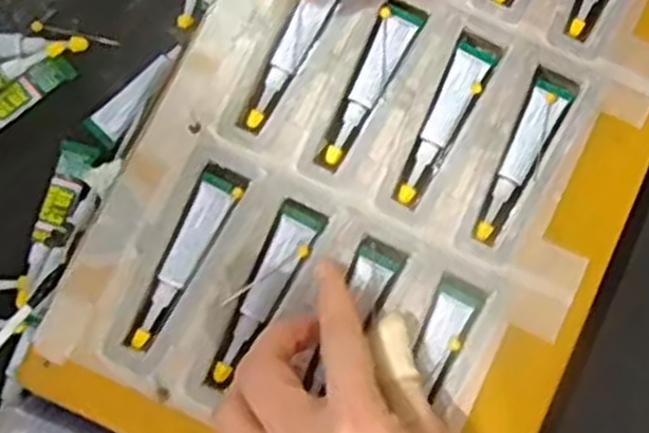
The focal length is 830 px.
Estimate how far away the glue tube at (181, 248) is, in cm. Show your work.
Edges: (229, 170), (138, 350)
True size ≈ 9.2 cm
Size in the image = √((229 - 138)² + (350 - 170)²) = 202 px
Distance = focal length × true size / size in the image = 830 × 9.2 / 202 = 37.8 cm
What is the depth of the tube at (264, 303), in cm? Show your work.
Edges: (308, 207), (213, 387)
True size ≈ 9.3 cm
Size in the image = √((308 - 213)² + (387 - 207)²) = 204 px
Distance = focal length × true size / size in the image = 830 × 9.3 / 204 = 37.8 cm
